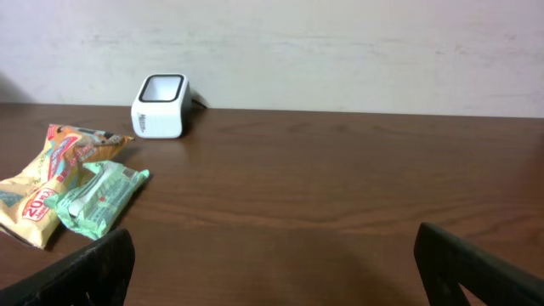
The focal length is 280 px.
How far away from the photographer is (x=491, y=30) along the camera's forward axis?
0.497 metres

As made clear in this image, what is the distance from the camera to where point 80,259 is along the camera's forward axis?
7.1 centimetres

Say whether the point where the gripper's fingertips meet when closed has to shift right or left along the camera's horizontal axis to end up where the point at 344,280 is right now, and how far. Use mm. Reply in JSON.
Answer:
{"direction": "right", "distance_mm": 71}

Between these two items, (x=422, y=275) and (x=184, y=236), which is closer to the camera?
(x=422, y=275)

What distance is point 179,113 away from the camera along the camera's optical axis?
1.559 ft

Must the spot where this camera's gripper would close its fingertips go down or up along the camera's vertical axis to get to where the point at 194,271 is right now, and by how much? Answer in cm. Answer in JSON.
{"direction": "down", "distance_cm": 8.3}

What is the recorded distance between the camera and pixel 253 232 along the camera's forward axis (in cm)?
31.2

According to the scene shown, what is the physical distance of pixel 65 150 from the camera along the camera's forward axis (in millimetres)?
353

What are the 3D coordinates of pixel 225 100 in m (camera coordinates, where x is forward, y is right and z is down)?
(0.610, -0.097, -0.112)

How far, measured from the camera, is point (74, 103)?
0.644m

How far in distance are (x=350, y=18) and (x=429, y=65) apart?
18.5 centimetres

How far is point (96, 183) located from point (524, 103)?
30.53 inches

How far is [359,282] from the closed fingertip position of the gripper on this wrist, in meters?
0.203

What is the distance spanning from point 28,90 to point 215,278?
0.685 metres

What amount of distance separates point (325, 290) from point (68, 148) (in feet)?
1.165

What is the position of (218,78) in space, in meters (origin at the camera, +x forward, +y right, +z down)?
(0.584, -0.107, -0.155)

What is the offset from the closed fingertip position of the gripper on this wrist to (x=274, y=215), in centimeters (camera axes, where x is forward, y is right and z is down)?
(23.9, 0.6, 4.2)

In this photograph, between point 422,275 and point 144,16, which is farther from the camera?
point 144,16

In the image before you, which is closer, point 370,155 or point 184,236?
point 184,236

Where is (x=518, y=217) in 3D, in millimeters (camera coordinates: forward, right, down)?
(325, 296, 78)

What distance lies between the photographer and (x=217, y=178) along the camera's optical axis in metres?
0.398

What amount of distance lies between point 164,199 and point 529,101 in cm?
71.3

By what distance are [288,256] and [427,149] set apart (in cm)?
32.5

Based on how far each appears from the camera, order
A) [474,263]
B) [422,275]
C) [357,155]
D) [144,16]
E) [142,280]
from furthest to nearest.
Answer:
[144,16] > [357,155] > [142,280] > [422,275] > [474,263]

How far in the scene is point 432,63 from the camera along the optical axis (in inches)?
21.01

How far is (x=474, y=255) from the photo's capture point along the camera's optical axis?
70mm

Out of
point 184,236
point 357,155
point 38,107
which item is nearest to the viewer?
point 184,236
